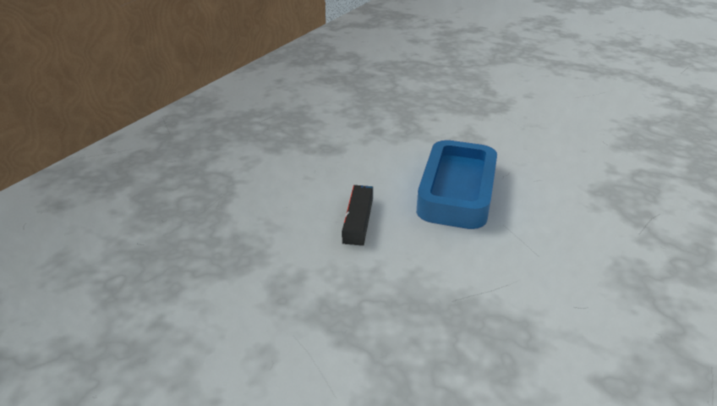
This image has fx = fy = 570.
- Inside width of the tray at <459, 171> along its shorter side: 1.3 inches
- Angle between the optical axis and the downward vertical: 55 deg
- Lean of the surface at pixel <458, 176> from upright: 90 deg
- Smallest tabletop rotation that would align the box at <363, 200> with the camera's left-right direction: 82 deg
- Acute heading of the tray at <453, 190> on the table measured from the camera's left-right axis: 75 deg
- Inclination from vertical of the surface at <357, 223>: 90 deg
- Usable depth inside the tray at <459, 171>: 0.3 inches
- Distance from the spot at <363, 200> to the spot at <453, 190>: 2.6 inches
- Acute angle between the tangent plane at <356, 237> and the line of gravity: 0 deg
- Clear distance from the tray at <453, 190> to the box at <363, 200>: 1.2 inches
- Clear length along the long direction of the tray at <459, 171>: 2.8 inches
